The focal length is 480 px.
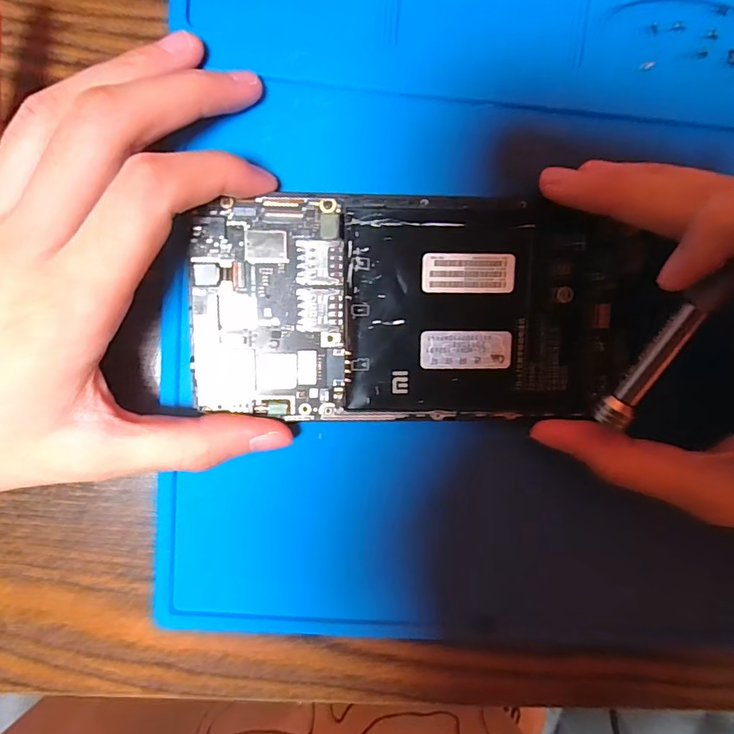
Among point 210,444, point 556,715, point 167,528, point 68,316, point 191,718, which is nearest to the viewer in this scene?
point 68,316

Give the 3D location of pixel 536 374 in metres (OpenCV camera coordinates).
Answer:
(0.058, 0.003, 0.162)

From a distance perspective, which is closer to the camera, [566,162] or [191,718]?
[566,162]

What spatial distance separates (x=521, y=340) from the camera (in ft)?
0.53

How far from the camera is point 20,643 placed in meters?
0.17

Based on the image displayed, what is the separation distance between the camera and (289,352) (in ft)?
0.50

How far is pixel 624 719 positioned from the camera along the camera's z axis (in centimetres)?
45.4

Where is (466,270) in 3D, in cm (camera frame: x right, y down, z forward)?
(3.3, -3.2, 15.6)

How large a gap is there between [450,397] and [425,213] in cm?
6.1

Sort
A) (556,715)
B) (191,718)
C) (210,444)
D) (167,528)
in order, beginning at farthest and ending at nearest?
(556,715), (191,718), (167,528), (210,444)

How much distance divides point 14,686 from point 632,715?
514 millimetres

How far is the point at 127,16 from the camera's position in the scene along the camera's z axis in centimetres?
14.8

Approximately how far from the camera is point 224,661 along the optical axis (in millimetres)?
177

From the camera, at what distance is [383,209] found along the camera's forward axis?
151 mm

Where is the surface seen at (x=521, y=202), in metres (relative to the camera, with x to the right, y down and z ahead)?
(0.049, -0.053, 0.153)

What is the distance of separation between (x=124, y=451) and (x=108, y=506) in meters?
0.04

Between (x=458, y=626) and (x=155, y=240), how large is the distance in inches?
6.63

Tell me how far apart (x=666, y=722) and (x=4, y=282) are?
1.975 feet

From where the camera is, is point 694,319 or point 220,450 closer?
point 694,319

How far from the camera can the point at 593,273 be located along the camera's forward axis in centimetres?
15.9

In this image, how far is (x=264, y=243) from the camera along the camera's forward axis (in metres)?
0.15

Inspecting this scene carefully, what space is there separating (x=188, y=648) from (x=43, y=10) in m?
0.22
